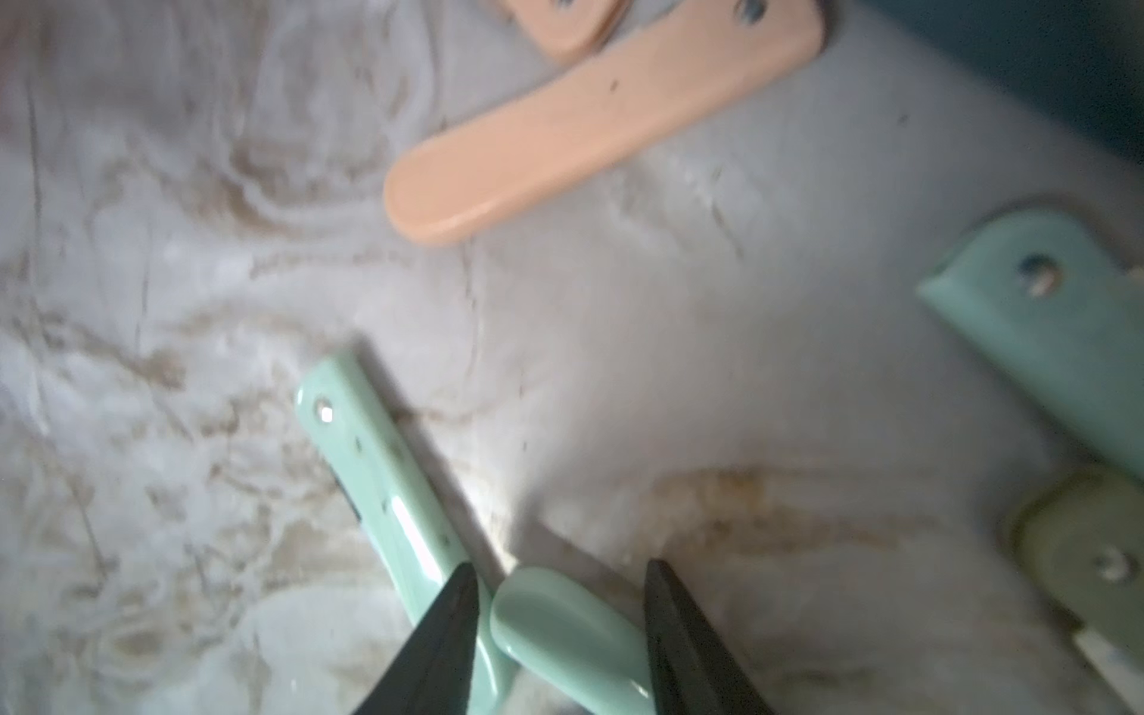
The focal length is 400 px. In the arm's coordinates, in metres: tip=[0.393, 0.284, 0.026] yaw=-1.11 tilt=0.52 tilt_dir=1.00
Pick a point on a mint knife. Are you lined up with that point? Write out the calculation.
Mint knife: pixel (557, 630)
Going straight down, the gripper lands at: (573, 569)
Gap right in the picture ~ -0.002 m
Gap up in the picture ~ -0.010 m
Picture right, in the arm's axes = (cos(yaw), sin(yaw)) = (cos(-1.11), sin(-1.11)) = (0.445, -0.896)
Picture up, in the arm's axes = (-sin(yaw), cos(yaw)) = (0.896, 0.445)
Move = gap right * picture right + gap up * picture up = -0.002 * (0.445, -0.896) + (-0.010) * (0.896, 0.445) = (-0.010, -0.003) m
Target = tip + move = (0.393, 0.284) + (-0.010, -0.003) = (0.383, 0.281) m
Length of the move = sqrt((-0.010)**2 + (-0.003)**2) = 0.010 m
Lined up (within 0.02 m)? 0.010 < 0.02, so yes
